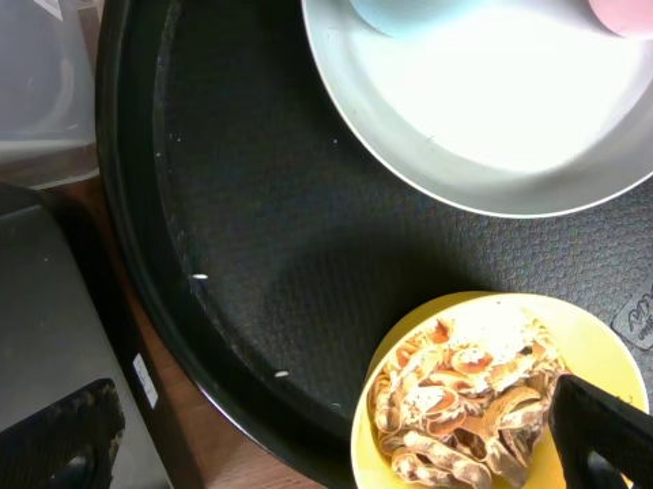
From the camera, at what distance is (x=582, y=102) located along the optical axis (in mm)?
197

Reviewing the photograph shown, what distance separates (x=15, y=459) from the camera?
6.7 cm

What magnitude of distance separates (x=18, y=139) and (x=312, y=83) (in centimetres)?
11.3

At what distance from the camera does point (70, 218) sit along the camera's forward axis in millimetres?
174

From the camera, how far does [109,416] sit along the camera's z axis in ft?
0.302

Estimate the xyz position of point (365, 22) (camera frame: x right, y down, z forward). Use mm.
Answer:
(17, -96, 189)

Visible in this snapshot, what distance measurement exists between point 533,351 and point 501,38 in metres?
0.143

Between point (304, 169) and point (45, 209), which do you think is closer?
point (45, 209)

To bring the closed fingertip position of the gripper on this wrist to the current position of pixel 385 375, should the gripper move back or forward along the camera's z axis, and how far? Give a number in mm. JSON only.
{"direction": "forward", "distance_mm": 105}

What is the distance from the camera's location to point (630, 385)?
0.169 meters

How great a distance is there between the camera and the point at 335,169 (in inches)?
7.93

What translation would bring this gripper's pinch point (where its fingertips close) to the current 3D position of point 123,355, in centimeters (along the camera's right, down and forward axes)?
(-8.2, 1.0, 8.0)

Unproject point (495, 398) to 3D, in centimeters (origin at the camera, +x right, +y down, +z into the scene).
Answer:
(7.9, 7.2, 20.3)

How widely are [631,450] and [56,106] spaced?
19.5 centimetres

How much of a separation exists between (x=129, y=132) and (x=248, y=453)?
162 mm

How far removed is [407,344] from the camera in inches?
7.71

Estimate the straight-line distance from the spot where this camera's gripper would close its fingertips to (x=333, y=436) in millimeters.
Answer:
137

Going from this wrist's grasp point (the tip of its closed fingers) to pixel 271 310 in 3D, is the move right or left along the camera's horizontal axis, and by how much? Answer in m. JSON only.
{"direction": "left", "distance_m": 0.028}

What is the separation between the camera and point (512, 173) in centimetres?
20.1

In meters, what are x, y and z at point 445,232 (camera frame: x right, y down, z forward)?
(0.056, -0.005, 0.207)

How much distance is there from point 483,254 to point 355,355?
0.078 metres

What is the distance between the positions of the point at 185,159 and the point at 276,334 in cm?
9.1

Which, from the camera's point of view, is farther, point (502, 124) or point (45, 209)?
point (502, 124)

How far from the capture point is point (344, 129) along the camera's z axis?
199 millimetres
